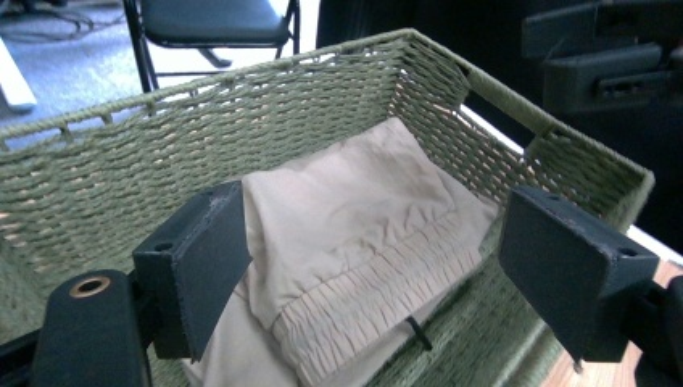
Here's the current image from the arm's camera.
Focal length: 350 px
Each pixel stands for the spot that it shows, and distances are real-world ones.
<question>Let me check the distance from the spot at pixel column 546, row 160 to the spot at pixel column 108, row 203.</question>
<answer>36.0 centimetres.</answer>
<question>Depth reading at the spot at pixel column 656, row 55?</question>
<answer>14.0 centimetres.</answer>
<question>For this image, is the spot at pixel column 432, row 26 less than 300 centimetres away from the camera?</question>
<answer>Yes.</answer>
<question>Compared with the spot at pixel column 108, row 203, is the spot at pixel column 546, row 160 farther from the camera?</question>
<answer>Yes.</answer>
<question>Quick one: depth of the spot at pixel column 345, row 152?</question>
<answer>35.9 centimetres.</answer>
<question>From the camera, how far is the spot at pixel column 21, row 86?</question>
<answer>118.3 centimetres.</answer>
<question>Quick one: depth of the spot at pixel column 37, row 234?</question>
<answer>22.1 centimetres.</answer>
